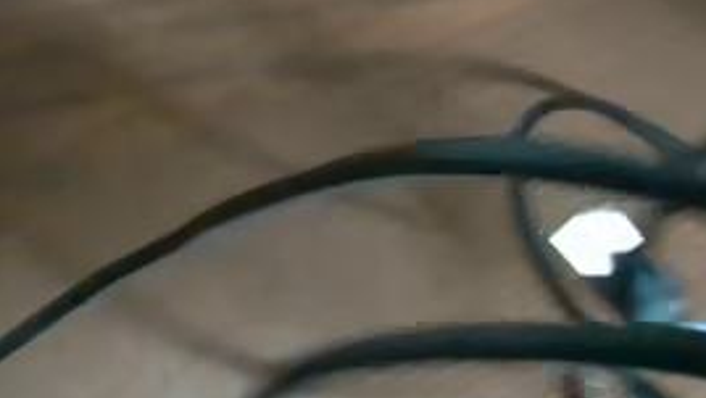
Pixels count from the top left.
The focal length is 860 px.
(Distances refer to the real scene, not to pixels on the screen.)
range pixel column 554, row 104 to pixel column 349, row 177: 80 millimetres
pixel column 293, row 117 depth value: 269 millimetres
depth reading for pixel column 349, row 177: 269 millimetres
pixel column 301, row 114 distance to camera: 270 millimetres
